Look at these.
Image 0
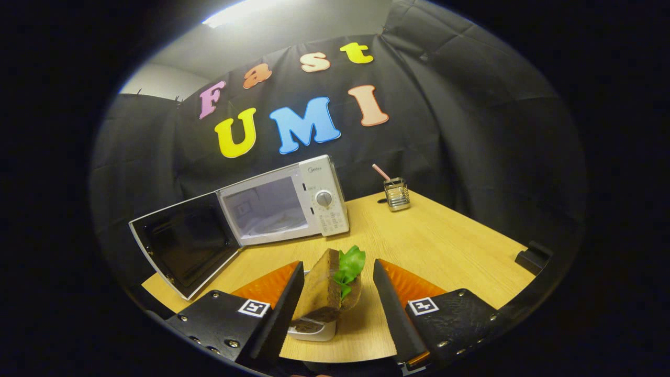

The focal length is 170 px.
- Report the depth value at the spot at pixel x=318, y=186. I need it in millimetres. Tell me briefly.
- Depth: 424 millimeters.
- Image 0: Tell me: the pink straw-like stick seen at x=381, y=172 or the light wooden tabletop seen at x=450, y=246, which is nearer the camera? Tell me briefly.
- The light wooden tabletop is nearer the lens.
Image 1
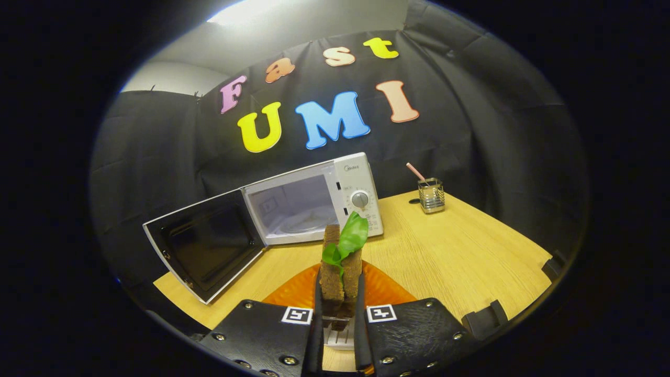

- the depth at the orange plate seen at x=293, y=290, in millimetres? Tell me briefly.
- Roughly 90 millimeters from the viewpoint.
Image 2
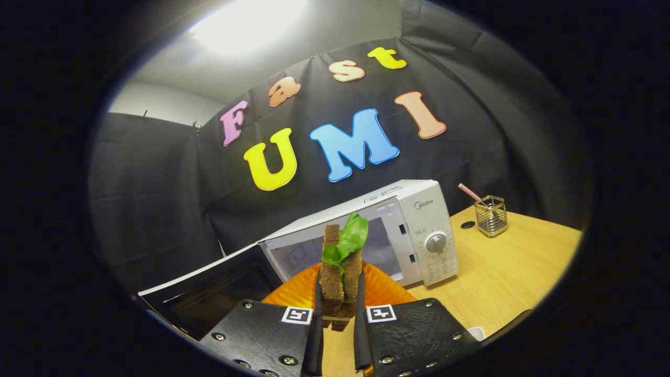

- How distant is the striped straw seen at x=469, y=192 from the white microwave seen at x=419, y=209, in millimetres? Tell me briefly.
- About 291 millimeters apart.
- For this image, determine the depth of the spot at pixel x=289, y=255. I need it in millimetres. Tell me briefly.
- Somewhere near 417 millimeters.
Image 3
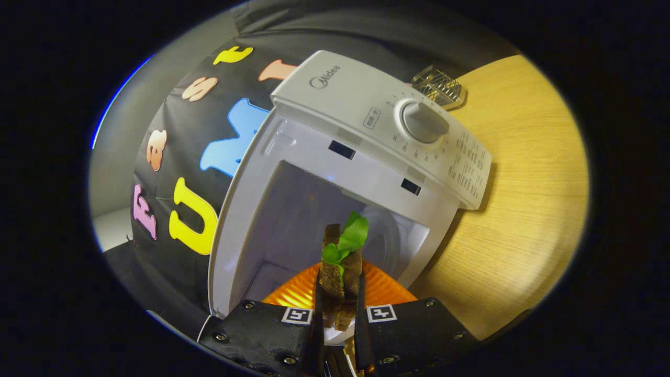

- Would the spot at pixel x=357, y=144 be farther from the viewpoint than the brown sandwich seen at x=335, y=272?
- yes
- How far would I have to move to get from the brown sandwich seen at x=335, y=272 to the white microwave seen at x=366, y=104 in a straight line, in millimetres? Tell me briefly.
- It's about 139 millimeters.
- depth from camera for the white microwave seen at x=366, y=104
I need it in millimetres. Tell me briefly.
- Approximately 108 millimeters.
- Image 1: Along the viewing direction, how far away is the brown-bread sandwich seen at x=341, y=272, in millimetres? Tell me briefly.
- The depth is 110 millimeters.
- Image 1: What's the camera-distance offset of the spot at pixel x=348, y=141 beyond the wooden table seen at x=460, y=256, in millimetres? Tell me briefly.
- The gap is 566 millimeters.
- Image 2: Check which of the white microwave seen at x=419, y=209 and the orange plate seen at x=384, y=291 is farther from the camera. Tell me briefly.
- I'd go with the white microwave.
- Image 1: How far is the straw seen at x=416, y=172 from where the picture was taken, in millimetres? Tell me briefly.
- I'd estimate 527 millimeters.
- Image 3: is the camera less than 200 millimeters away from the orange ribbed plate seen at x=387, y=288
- yes
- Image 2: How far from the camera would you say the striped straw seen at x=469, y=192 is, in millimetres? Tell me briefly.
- Maybe 399 millimeters.
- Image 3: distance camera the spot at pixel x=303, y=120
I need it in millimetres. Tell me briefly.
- Looks like 124 millimeters.
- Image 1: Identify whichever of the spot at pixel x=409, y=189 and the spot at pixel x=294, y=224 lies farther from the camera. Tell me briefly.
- The spot at pixel x=409, y=189.
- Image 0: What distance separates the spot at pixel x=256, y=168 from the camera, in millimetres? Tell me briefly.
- Somewhere near 869 millimeters.
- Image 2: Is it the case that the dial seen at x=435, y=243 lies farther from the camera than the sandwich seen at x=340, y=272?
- yes
